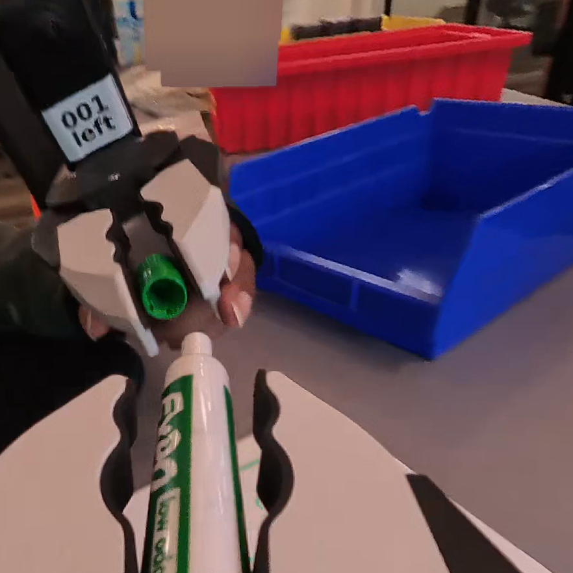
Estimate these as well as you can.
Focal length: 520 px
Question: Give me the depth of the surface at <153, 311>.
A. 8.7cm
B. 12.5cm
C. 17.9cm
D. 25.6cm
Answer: C. 17.9cm

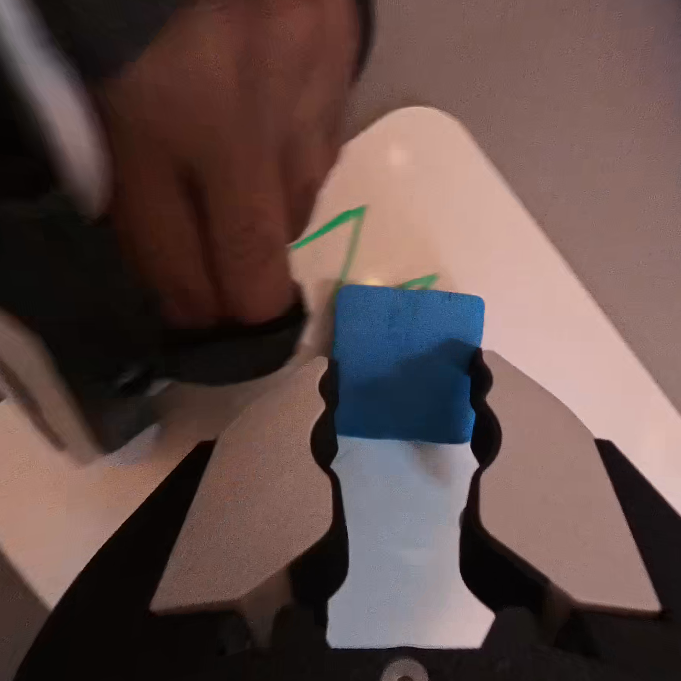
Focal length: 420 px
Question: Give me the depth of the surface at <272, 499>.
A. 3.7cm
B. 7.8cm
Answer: B. 7.8cm

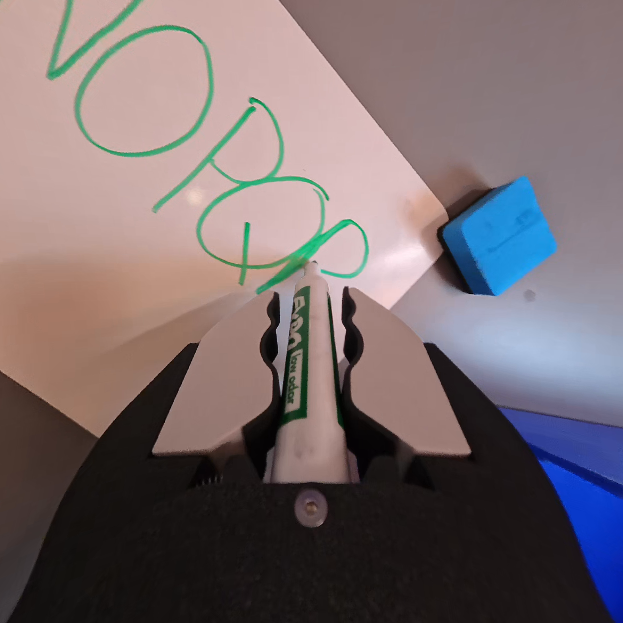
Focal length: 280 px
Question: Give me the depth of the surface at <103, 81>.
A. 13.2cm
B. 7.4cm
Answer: A. 13.2cm

